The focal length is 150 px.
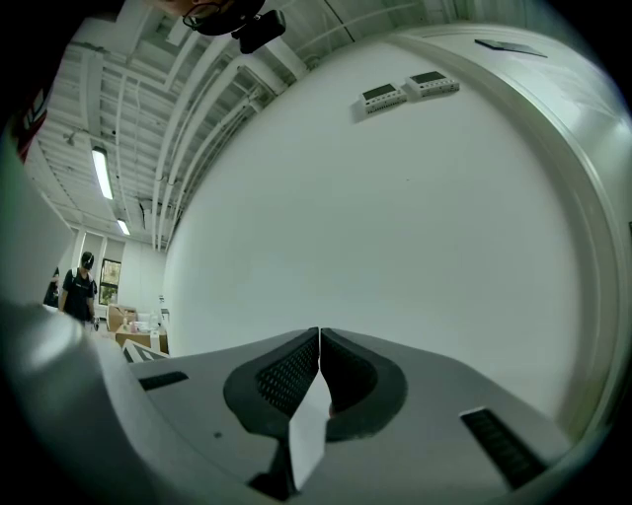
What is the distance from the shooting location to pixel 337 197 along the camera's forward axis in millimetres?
223

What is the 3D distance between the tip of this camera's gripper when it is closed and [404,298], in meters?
0.105

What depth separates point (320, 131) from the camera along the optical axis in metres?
0.296

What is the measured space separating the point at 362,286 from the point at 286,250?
146 millimetres

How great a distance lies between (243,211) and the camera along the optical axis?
1.323 ft

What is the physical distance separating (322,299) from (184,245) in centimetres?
140.0

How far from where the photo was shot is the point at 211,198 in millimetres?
719

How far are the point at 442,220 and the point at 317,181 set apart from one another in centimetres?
20.7

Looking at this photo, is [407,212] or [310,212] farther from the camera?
[310,212]

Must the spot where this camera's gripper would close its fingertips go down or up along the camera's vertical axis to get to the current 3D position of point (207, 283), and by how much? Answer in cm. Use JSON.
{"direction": "down", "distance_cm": 5.8}

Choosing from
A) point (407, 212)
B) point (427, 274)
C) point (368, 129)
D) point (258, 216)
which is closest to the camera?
point (427, 274)

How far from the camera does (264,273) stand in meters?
0.279

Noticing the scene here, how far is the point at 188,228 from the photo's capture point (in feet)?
3.494

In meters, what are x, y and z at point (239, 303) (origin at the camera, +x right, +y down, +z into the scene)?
(-0.182, 0.116, 0.311)

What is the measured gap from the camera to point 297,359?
76 millimetres

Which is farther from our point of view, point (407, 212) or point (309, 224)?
point (309, 224)

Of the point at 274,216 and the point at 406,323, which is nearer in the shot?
the point at 406,323

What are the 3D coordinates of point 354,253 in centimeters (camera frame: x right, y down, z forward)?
(4.5, 0.1, 18.8)

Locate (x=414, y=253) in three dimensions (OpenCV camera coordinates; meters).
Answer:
(0.105, 0.001, 0.147)

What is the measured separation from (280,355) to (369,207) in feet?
0.619

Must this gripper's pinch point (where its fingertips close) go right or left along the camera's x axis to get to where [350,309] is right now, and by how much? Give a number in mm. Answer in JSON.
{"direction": "right", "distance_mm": 45}

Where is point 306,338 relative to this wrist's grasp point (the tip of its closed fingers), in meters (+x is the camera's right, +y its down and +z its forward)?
(-0.001, 0.003, -0.018)

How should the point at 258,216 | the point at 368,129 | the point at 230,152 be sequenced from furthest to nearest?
1. the point at 230,152
2. the point at 258,216
3. the point at 368,129

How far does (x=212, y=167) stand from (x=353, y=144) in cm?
149.4

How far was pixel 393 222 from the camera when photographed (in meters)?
0.167

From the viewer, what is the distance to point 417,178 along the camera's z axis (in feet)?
0.524

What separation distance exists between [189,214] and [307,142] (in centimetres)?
163.6
